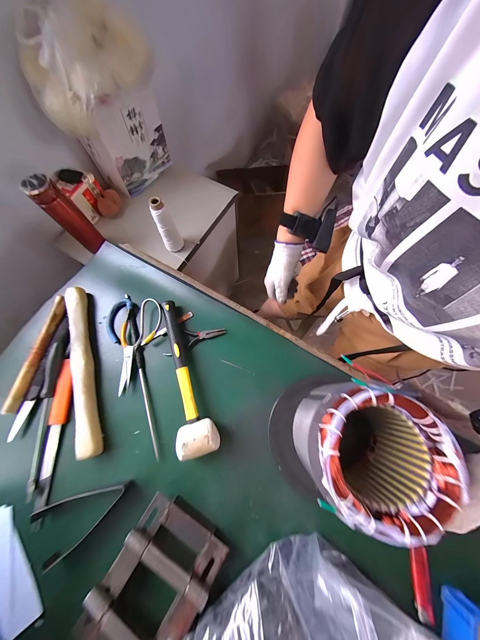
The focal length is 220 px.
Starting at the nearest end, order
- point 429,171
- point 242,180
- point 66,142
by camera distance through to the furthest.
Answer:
point 429,171
point 66,142
point 242,180

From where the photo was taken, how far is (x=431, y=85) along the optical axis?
147 mm

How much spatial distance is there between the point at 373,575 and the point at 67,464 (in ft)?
1.783

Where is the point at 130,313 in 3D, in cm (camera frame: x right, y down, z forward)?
(-22.8, -1.4, 46.2)

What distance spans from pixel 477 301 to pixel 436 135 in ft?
0.400

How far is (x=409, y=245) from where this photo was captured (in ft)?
0.599

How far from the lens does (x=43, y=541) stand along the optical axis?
13.93 inches

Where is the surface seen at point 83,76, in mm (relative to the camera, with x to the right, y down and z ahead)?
(-380, -589, 537)

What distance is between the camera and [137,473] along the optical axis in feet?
1.245

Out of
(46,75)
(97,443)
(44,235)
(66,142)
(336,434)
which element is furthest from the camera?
(44,235)

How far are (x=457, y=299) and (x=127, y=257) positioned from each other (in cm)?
55.3

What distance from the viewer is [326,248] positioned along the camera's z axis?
0.400 meters

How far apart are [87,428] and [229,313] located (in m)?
0.323

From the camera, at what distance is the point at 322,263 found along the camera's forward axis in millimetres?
567

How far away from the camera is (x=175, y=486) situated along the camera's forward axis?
0.372 metres

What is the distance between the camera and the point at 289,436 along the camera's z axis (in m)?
0.386

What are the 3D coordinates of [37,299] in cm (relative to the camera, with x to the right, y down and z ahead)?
(-81.6, -8.1, 89.4)

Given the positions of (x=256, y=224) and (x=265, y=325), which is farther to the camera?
(x=256, y=224)

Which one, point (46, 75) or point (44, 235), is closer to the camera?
point (46, 75)

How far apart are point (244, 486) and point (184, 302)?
1.177 feet

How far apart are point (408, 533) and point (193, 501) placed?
0.301 metres

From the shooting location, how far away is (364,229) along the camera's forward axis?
0.802ft

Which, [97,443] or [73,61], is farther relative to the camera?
[73,61]
